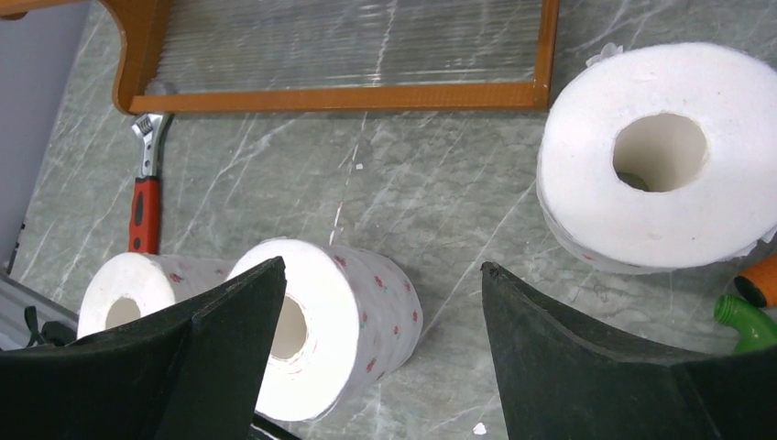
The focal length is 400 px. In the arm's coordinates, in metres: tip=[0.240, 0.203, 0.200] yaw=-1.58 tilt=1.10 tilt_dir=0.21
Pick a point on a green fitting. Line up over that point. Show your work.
Green fitting: pixel (738, 315)
Going straight down, the gripper lands at: (483, 280)
Error right in the image ≈ 0.159 m
Error up in the image ≈ -0.024 m
Image right, in the arm's axes = (cos(yaw), sin(yaw)) = (cos(-1.58), sin(-1.58)) = (-0.009, -1.000)
Image up, in the arm's axes = (-sin(yaw), cos(yaw)) = (1.000, -0.009)
Move = error right × image right + error up × image up = 0.159 × (-0.009, -1.000) + (-0.024) × (1.000, -0.009) = (-0.025, -0.159) m
Goal = tip + move = (0.240, 0.203) + (-0.025, -0.159) = (0.215, 0.044) m
Length of the move = √((-0.025)² + (-0.159)²) = 0.161 m
Lined up to begin with (within 0.02 m)? 0.161 ≥ 0.02, so no
